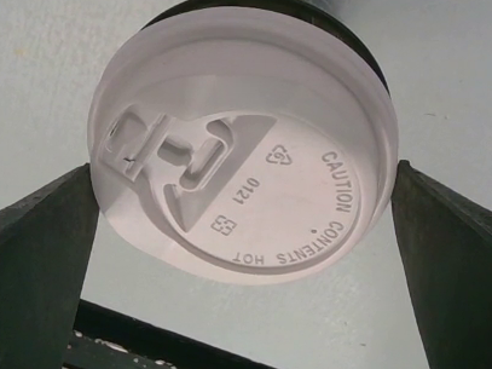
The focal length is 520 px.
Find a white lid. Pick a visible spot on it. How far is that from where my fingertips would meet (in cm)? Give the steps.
Where the fingertips would meet: pixel (244, 177), depth: about 14.9 cm
White lid: pixel (243, 124), depth: about 12.8 cm
Ahead = object depth - fingertip depth = 12.8 - 14.9 = -2.1 cm
Right of the fingertips: about 0.0 cm
Down from the fingertips: about -1.5 cm
Straight-line distance = sqrt(ahead^2 + right^2 + down^2) = sqrt((-2.1)^2 + 0.0^2 + (-1.5)^2) = 2.6 cm
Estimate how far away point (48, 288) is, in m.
0.110
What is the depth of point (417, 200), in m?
0.126
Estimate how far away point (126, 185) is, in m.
0.139
